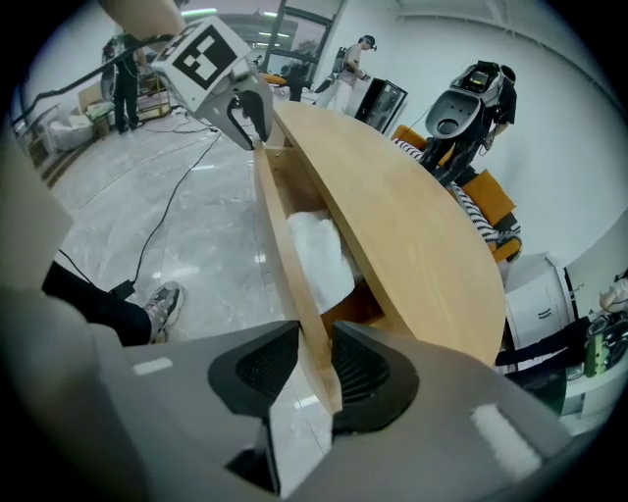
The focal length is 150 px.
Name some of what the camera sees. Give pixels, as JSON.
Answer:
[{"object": "panel", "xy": [285, 226]}]

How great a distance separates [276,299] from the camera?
497 millimetres

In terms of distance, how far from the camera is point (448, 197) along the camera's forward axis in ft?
1.107

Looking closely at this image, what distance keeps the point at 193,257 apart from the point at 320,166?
58.6cm

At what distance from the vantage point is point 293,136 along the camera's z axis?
8.61 inches

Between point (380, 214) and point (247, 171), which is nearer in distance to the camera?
point (380, 214)

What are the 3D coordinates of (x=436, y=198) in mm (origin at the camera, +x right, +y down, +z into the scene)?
(270, -112, 272)

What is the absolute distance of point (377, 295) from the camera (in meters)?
0.112

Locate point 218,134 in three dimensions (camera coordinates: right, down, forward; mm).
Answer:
(-917, -1060, 1031)

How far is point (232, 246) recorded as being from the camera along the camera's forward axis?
21.68 inches

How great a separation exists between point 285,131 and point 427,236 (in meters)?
0.312

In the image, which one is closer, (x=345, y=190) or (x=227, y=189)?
(x=345, y=190)

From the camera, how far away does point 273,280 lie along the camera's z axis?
529 millimetres

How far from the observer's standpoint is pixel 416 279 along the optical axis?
4.71 inches

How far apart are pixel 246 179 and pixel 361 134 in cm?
67.9

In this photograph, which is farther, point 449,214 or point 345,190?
point 449,214

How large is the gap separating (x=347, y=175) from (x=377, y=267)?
0.134m

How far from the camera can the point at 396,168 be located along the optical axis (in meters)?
0.283
